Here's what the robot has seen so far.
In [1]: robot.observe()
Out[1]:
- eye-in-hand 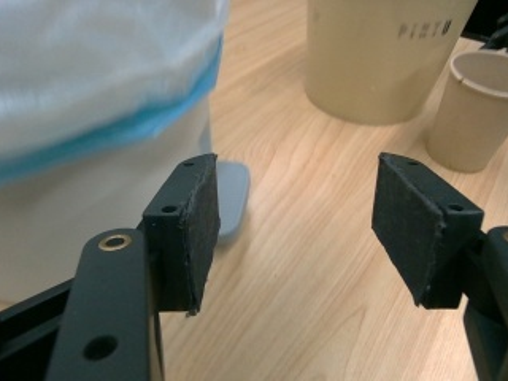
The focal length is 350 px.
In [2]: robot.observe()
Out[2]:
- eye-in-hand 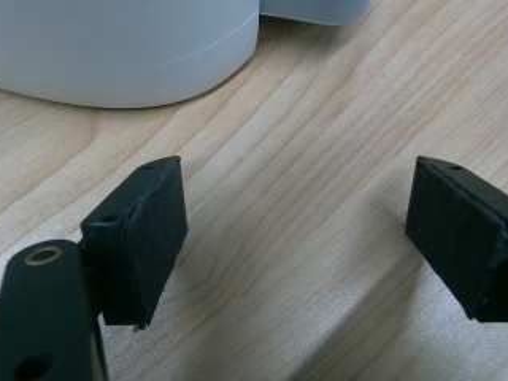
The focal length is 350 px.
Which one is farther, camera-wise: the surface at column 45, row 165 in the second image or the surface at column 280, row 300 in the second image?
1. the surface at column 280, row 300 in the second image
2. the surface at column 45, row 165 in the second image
2.
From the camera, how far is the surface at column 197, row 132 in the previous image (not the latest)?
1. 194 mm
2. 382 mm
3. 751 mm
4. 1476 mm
1.
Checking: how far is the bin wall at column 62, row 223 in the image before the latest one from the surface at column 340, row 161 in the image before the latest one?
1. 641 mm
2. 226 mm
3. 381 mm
2.
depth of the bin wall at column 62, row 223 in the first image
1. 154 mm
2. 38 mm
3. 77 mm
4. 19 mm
1.
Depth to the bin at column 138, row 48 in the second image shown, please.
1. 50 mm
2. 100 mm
2.
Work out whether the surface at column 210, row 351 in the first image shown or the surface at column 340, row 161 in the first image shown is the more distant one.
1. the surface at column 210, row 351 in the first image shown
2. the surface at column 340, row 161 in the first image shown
2.
